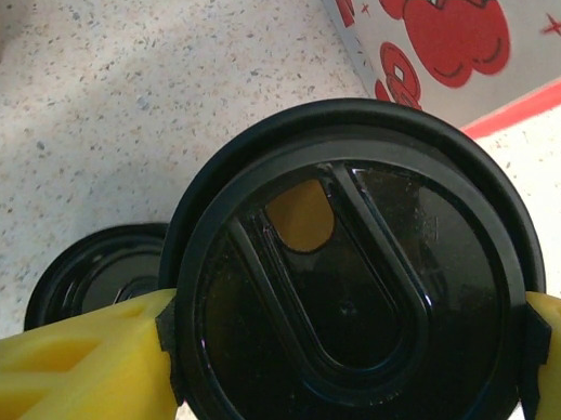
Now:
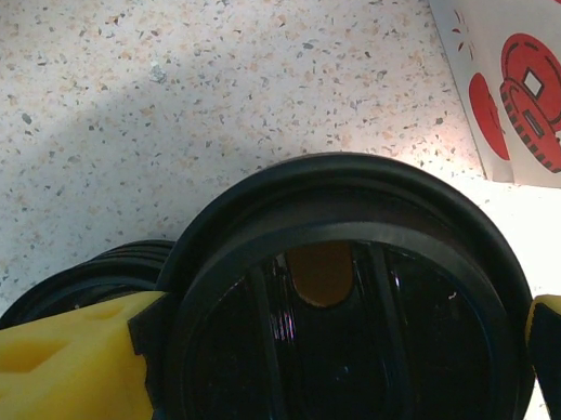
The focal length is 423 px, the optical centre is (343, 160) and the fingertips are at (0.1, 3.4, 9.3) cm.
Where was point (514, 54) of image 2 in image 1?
[386, 57]
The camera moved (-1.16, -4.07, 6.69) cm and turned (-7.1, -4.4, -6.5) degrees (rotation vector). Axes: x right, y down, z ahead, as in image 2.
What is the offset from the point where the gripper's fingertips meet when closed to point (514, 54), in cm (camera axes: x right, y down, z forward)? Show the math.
Same point in image 1: (386, 57)
Lens distortion: small
Corrected for the turn = (386, 57) rotated by (7.1, 4.4, 6.5) degrees = (437, 6)
Disparity in x = 437 - 514 = -77 px
Pixels from centre = 437 - 343 = 94 px
Depth = (focal length · move right - pixels from centre · move ahead) / disparity = (423 · (-1.16) - 94 · 6.69) / (-77) = (-490.68 - 628.86) / (-77) = -1119.54 / (-77) = 14.5 cm
Right of the camera = (x - centre x) · depth / focal length = (514 - 343) · 14.5 / 423 = 5.9 cm
Down from the camera = (y - centre y) · depth / focal length = (54 - 160) · 14.5 / 423 = -3.6 cm
Offset = (right, down, depth) - fingertips = (5.9, -3.6, 14.5) - (0.1, 3.4, 9.3) = (5.8, -7.0, 5.2) cm
Would the fingertips close on that exact spot? no
